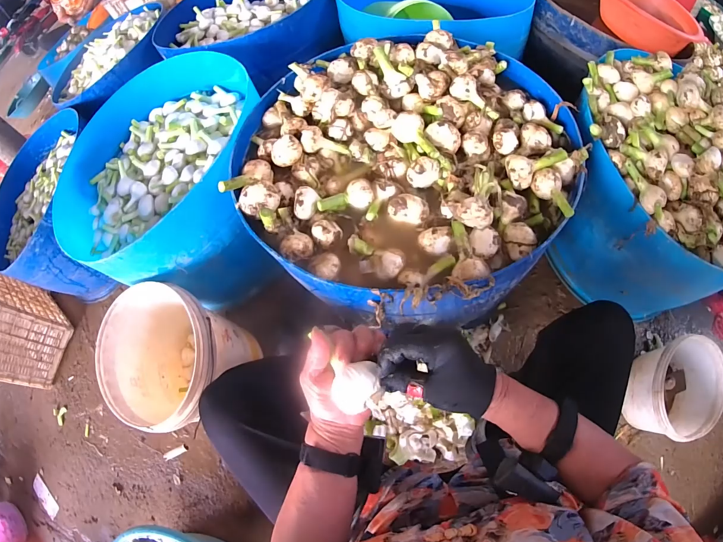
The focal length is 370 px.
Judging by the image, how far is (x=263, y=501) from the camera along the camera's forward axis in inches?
15.98

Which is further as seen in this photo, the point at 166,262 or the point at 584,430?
the point at 166,262

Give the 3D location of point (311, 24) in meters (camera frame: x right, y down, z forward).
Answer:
(-0.126, -0.632, 0.771)

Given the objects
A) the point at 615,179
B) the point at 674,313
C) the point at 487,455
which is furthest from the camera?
the point at 674,313

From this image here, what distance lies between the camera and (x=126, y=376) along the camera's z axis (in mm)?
661

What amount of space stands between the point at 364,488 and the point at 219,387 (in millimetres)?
226

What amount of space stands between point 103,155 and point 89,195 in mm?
116

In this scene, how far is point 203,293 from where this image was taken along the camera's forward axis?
76.9 cm

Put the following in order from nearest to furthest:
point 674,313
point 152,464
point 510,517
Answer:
point 510,517 → point 674,313 → point 152,464

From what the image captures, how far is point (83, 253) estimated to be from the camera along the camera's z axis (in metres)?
0.650

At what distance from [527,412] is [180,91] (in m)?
1.044

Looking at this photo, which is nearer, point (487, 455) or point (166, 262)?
point (487, 455)

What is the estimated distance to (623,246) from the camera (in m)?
0.524

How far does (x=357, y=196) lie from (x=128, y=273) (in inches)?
18.06

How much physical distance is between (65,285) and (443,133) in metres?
1.081

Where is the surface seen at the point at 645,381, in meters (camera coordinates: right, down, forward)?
(0.632, 0.238, 0.598)

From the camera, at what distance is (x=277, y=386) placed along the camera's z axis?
0.497m

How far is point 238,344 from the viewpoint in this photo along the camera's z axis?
0.748 m

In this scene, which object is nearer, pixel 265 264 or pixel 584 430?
pixel 584 430

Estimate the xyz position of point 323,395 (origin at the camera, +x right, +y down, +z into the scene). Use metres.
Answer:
(-0.038, 0.123, 0.344)

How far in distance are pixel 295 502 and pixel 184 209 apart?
1.551ft

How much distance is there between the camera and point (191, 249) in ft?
2.067

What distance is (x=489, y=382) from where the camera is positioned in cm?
29.7
